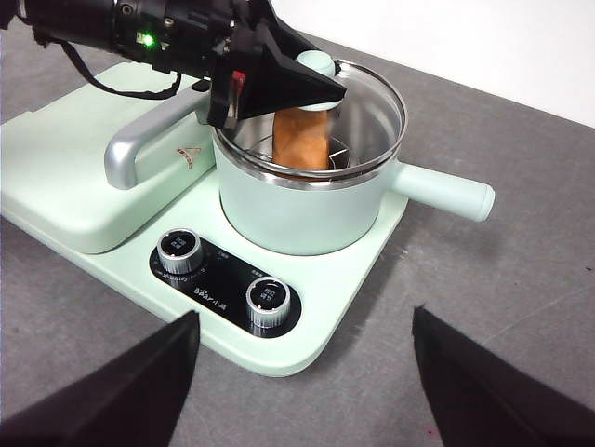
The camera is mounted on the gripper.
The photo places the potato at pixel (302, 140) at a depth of 0.336 meters.
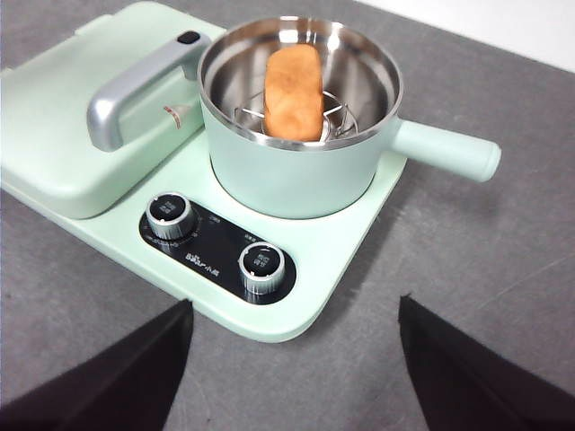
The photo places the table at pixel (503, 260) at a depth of 0.386 meters.
